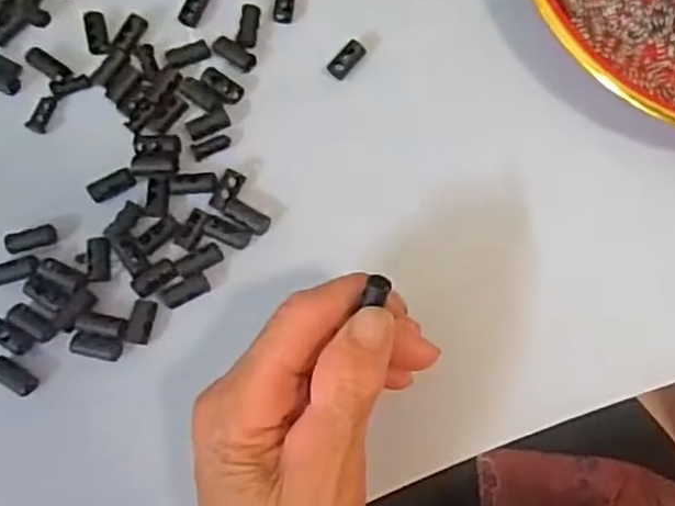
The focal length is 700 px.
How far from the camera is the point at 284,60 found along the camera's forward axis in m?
0.320

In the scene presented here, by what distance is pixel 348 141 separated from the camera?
0.314 m

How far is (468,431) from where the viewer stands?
0.276 metres

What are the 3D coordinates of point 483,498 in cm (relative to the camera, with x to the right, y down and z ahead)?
(8.7, 14.3, 40.3)

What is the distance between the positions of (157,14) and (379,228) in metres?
0.141

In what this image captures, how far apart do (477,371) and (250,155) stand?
135 mm

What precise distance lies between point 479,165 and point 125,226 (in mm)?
152

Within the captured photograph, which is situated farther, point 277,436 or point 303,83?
point 303,83

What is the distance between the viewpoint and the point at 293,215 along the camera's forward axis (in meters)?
0.308

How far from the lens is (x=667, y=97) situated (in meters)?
0.280

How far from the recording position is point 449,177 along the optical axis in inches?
12.02

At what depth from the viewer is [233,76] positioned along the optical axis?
0.320m

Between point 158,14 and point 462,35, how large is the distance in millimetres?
137

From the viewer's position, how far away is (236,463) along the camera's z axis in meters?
0.229

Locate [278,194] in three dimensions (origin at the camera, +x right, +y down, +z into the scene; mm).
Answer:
(-23, -25, 309)

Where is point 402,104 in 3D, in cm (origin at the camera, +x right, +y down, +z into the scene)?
(3.1, -6.7, 31.3)

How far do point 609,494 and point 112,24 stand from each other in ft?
1.165

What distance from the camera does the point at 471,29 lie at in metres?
0.311

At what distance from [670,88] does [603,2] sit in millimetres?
48

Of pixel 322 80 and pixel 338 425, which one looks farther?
pixel 322 80
